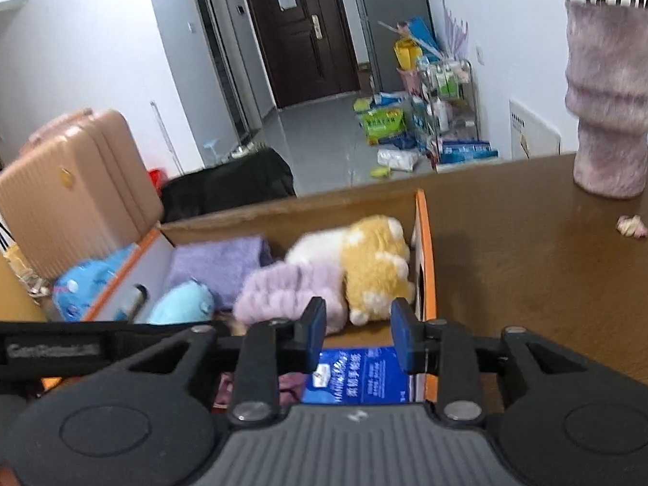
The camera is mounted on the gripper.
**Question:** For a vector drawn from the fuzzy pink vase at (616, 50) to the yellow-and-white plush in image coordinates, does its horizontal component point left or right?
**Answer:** Left.

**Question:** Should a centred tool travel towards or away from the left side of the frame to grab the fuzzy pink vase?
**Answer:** Away from.

